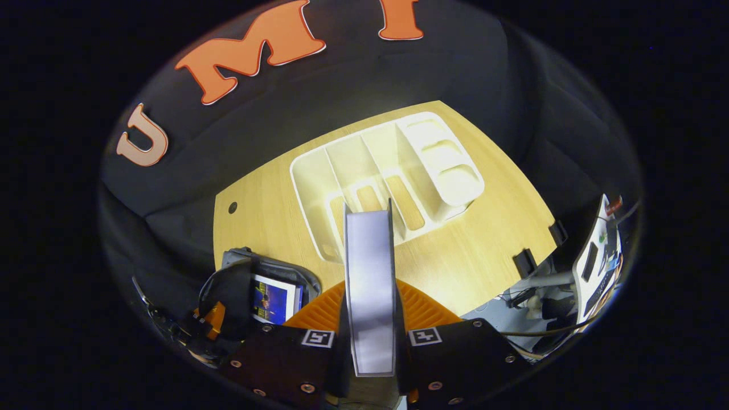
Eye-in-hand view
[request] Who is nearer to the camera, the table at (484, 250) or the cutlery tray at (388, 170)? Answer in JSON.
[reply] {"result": "table"}
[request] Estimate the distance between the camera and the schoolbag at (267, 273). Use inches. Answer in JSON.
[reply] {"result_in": 17.1}
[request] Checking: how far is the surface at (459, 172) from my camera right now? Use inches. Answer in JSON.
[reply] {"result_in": 12.2}
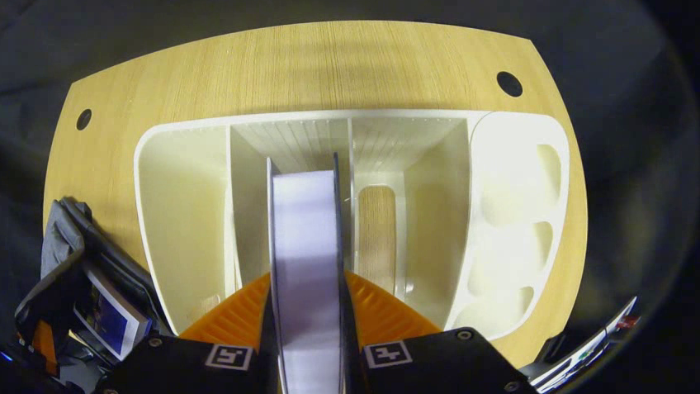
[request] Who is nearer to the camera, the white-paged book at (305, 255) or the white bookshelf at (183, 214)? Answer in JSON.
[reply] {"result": "white-paged book"}
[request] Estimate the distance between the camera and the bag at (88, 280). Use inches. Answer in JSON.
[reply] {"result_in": 10.2}
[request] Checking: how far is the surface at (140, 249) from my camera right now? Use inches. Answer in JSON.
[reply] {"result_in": 12.9}
